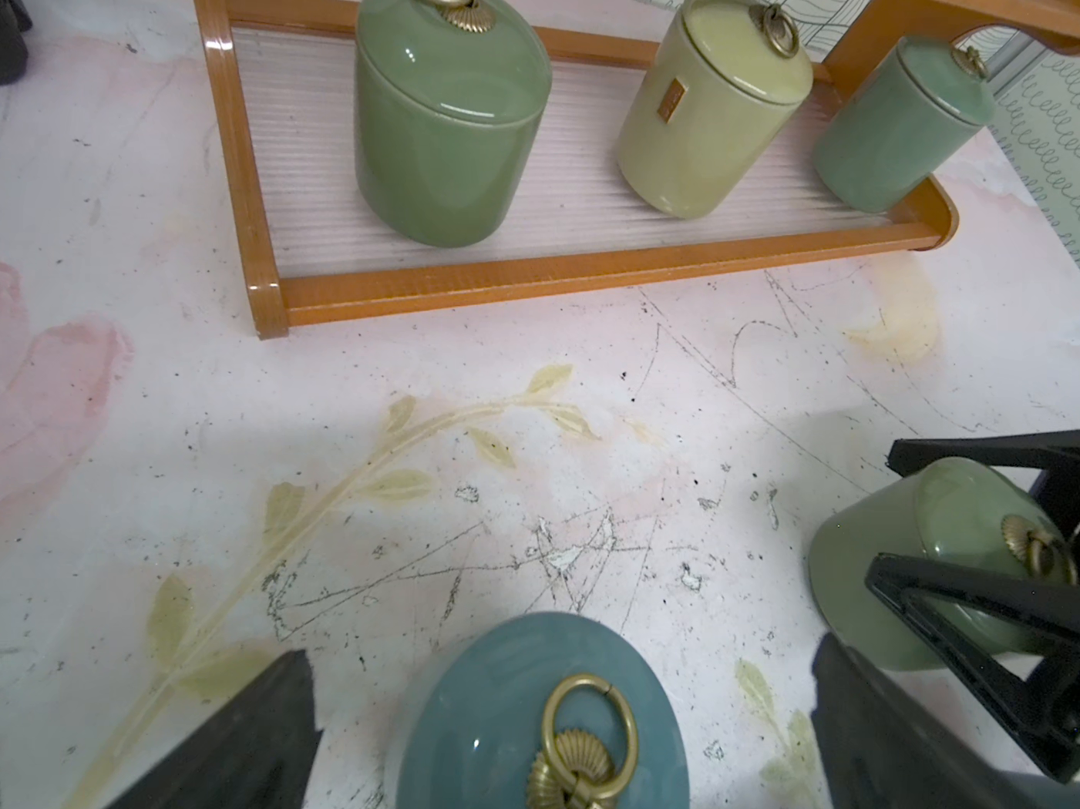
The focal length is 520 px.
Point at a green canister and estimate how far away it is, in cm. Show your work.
Location: (925, 102)
Edge pixels: (862, 85), (946, 158)
Size in the image = √((946 - 862)² + (158 - 85)²) = 111 px
Real size ≈ 7.4 cm
Depth = focal length × real size / size in the image = 520 × 7.4 / 111 = 34.7 cm
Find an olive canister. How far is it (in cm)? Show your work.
Location: (452, 57)
Edge pixels: (355, 104), (544, 108)
Size in the image = √((544 - 355)² + (108 - 104)²) = 189 px
Real size ≈ 7.2 cm
Depth = focal length × real size / size in the image = 520 × 7.2 / 189 = 19.8 cm
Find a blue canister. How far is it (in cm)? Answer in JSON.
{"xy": [534, 753], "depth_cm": 11.7}
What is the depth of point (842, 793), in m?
0.087
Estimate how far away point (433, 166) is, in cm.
20.3
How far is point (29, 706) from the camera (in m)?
0.154
